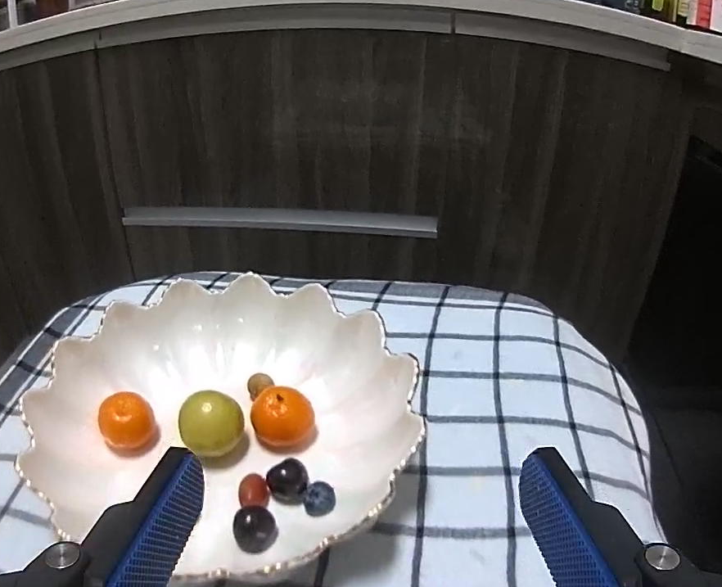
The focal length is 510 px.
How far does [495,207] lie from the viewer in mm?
802

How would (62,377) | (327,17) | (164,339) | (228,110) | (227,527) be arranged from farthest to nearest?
1. (228,110)
2. (327,17)
3. (164,339)
4. (62,377)
5. (227,527)

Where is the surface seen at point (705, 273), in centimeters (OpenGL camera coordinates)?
(50.5, 3.5, -61.6)

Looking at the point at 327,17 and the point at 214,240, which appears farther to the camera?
the point at 214,240

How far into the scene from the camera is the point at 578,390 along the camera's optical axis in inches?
15.84

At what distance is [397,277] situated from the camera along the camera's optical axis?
891 mm

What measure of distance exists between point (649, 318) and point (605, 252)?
143 mm

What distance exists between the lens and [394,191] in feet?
2.644

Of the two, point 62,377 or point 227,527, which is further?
point 62,377

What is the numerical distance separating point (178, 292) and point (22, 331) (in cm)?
93.6

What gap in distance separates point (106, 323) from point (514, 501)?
345 mm

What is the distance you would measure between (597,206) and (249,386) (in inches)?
25.99

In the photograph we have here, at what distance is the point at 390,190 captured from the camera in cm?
80.6

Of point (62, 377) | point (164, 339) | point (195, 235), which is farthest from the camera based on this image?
point (195, 235)

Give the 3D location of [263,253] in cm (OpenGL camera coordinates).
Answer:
(-17.3, 7.2, -88.9)

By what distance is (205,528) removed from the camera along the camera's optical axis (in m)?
0.289

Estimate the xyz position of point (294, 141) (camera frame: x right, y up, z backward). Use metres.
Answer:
(-0.106, 0.243, -0.774)

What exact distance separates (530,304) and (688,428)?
1.291 ft

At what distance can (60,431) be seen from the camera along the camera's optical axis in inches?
12.12

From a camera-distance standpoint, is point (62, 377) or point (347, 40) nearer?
point (62, 377)

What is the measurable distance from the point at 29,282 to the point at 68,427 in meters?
0.867

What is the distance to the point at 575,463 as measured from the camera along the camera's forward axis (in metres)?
0.337

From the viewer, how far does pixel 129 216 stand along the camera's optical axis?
34.26 inches
